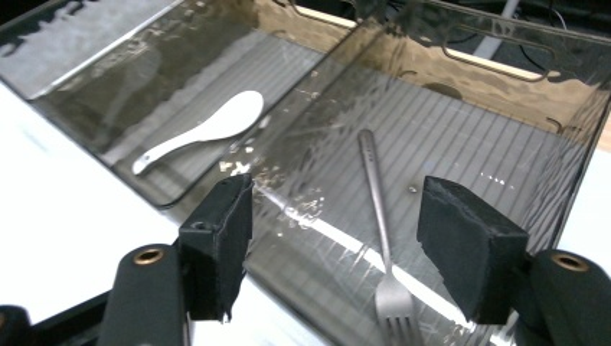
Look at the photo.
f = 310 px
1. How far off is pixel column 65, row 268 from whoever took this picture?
24.8 centimeters.
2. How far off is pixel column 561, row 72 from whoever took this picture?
23.6 centimeters.
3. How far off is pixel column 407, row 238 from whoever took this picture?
22.6 centimeters.
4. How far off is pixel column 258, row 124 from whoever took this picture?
20.5 centimeters.
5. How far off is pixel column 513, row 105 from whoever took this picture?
27.4 centimeters.
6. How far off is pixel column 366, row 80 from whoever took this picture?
27.6 centimeters.
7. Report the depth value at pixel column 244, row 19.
37.2 centimeters.
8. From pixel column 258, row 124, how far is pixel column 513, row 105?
22.7 centimeters.
